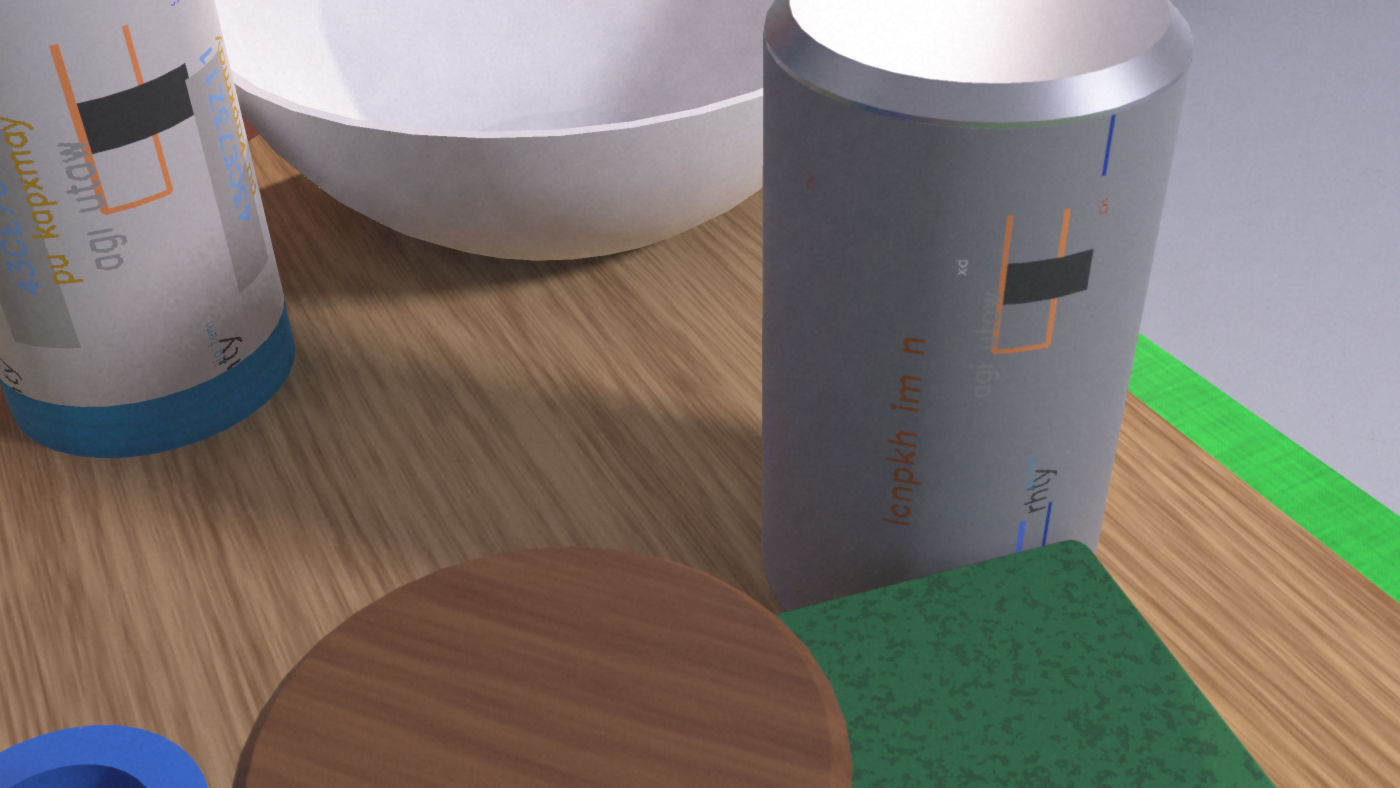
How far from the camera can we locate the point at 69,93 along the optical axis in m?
0.284

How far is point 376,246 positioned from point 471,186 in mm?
82

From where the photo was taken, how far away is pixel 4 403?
0.353 meters

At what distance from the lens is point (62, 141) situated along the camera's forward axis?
289 millimetres

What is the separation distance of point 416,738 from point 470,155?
205mm

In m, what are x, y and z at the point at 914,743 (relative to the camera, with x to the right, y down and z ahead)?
(0.032, 0.053, 0.221)

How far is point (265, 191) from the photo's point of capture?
17.05 inches

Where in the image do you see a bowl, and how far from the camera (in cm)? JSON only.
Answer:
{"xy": [511, 90], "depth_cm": 46.6}

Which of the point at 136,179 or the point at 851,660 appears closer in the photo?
the point at 851,660

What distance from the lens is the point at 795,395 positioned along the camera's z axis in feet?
0.827

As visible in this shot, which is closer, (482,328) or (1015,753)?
(1015,753)

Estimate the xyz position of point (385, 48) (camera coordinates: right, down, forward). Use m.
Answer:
(-0.097, -0.107, 0.452)

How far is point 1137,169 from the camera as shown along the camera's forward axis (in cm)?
21.7

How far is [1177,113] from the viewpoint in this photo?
0.221 m

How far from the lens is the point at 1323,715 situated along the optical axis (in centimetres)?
26.9

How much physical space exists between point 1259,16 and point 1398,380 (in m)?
0.893

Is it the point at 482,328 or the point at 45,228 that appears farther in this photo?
the point at 482,328
